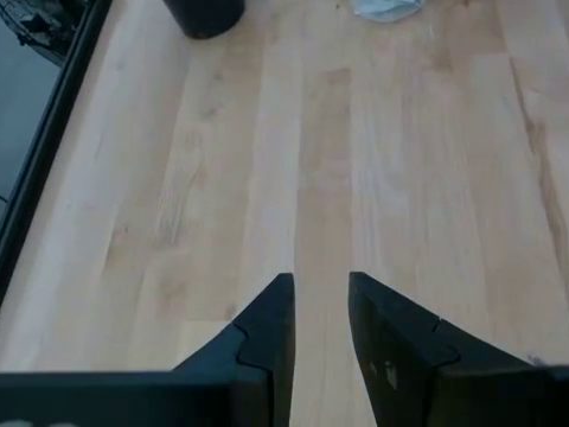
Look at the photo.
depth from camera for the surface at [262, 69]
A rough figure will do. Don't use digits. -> Four hundred seventeen millimetres.
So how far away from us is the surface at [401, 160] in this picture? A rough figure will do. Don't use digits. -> Three hundred twenty-seven millimetres.
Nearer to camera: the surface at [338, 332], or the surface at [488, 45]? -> The surface at [338, 332].
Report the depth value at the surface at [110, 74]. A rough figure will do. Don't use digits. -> Four hundred ninety millimetres.
